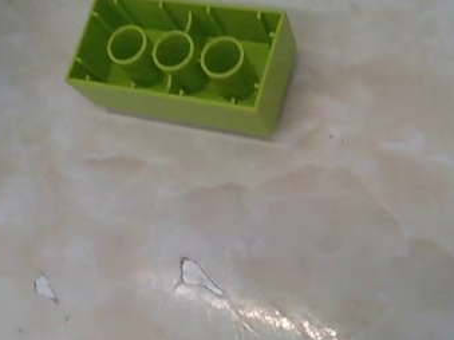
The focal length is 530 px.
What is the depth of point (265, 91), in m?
0.15
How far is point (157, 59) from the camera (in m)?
0.16
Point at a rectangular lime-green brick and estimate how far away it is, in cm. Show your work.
Pixel: (177, 60)
Edge pixels: (81, 42), (290, 76)
Size in the image = sqrt((290 - 81)^2 + (76 - 42)^2) = 212 px
Physical size: about 6.6 cm
Distance from the camera = focal length * physical size / size in the image = 530 * 6.6 / 212 = 16.5 cm
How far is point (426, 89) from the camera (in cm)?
15.8
